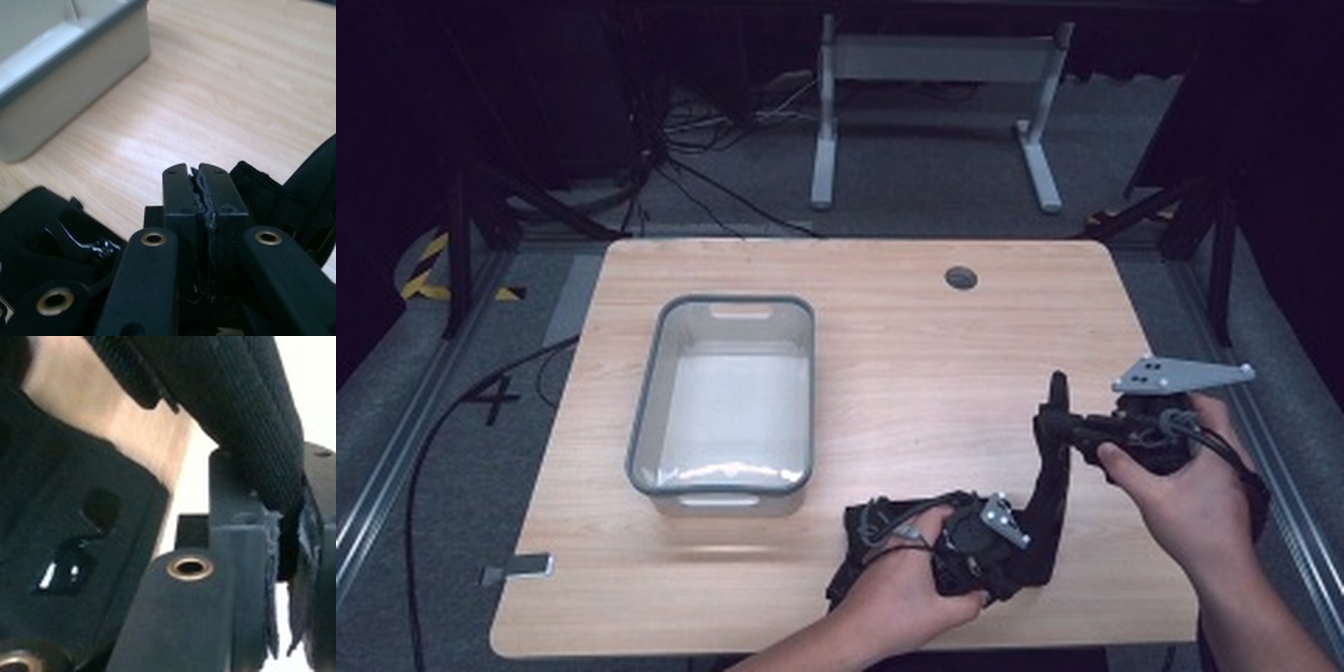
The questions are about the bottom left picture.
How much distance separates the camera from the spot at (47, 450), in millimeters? 124 mm from the camera.
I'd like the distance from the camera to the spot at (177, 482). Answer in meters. I'd say 0.16 m.
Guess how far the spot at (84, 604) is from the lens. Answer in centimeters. Close to 11 cm.
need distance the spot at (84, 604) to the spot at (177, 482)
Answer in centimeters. It comes to 6 cm.
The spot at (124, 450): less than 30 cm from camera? yes
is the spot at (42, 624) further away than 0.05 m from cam yes
